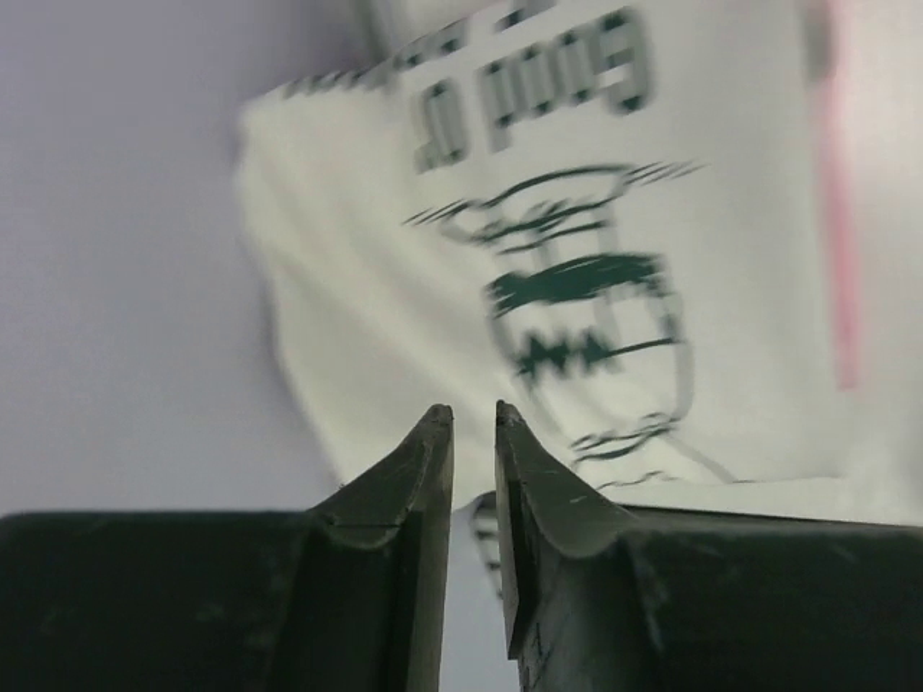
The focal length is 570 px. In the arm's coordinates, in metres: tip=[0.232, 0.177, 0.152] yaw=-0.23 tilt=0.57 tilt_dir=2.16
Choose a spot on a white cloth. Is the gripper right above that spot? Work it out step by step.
White cloth: pixel (594, 253)
Going straight down, the gripper lands at: (583, 281)
Offset right in the image ≈ 0.003 m
Offset up in the image ≈ 0.013 m
Image right, in the arm's axes = (cos(yaw), sin(yaw)) = (cos(-0.23), sin(-0.23)) = (0.974, -0.228)
Image up, in the arm's axes = (-sin(yaw), cos(yaw)) = (0.228, 0.974)
Move = offset right × image right + offset up × image up = 0.003 × (0.974, -0.228) + 0.013 × (0.228, 0.974) = (0.006, 0.012) m
New position = tip + move = (0.232, 0.177) + (0.006, 0.012) = (0.238, 0.189) m
Length of the move = √(0.006² + 0.012²) = 0.013 m
Lined up (within 0.02 m)? 0.013 < 0.02, so yes
